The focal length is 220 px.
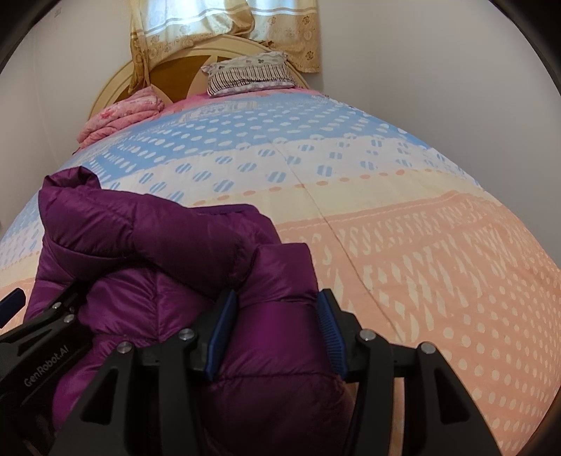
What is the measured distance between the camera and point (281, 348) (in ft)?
0.27

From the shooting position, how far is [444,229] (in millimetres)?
186

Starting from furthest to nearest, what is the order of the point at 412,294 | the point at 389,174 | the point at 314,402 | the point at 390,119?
the point at 390,119
the point at 389,174
the point at 412,294
the point at 314,402

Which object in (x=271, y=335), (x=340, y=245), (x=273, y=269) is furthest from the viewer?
(x=340, y=245)

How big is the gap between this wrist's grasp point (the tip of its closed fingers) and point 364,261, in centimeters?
9.0

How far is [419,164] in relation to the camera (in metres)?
0.30

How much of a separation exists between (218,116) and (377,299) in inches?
26.58

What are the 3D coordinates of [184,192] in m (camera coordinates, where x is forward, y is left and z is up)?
(0.275, 0.124, 0.064)

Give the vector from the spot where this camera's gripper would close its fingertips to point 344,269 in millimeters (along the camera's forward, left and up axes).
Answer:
(41, -57, 11)

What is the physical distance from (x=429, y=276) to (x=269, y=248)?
14.2 centimetres

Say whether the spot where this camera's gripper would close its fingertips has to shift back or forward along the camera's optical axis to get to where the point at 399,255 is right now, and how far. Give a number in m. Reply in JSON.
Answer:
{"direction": "forward", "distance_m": 0.043}

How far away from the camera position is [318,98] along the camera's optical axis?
2.626 ft

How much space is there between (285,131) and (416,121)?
1.25 metres

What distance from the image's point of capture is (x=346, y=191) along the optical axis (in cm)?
25.2

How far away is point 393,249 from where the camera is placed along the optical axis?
0.586 feet

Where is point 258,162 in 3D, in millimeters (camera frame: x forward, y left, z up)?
(323, 26, 118)

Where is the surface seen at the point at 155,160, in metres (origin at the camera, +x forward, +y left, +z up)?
(0.381, 0.250, 0.164)

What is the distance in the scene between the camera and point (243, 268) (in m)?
0.11

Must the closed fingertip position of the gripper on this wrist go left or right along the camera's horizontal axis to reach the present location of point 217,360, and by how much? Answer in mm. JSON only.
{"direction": "left", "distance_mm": 23}

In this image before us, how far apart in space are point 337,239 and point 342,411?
0.15 metres

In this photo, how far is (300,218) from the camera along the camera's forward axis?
221 mm

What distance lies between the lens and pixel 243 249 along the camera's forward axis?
0.11 metres

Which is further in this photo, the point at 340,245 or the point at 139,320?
the point at 340,245

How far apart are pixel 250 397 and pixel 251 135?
45.6 centimetres

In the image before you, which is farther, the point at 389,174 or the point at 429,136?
the point at 429,136

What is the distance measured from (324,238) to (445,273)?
0.12 meters
